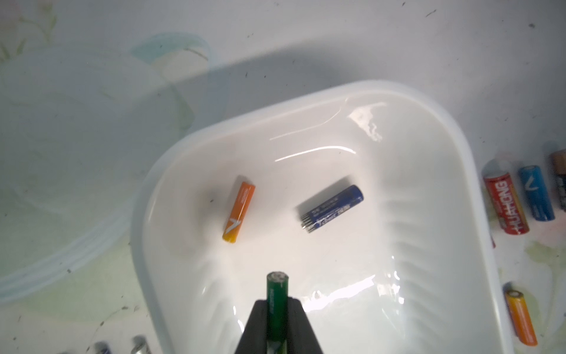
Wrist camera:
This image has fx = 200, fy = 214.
Question: Say the depth of the spot at column 446, row 29. In cm, please.
Answer: 14.9 cm.

Question: How far does the spot at column 149, row 22 lie from the point of view of this shot in cm?
Answer: 14.1 cm.

Question: which is deeper the spot at column 402, row 135 or the spot at column 125, row 48
Answer: The spot at column 125, row 48.

Question: Please report the distance between the lens and the spot at column 103, row 265. In cm, please.
Answer: 15.1 cm.

Question: Work out how far the spot at column 126, row 120 is from the camera's viewpoint. In cm, please.
Answer: 14.5 cm.

Question: Estimate the real-world distance between the spot at column 81, row 327 and the spot at column 149, row 22. In cm, please.
Answer: 22.1 cm.

Question: What distance is the spot at column 81, row 327 from the camera at in cm?
Answer: 15.3 cm.

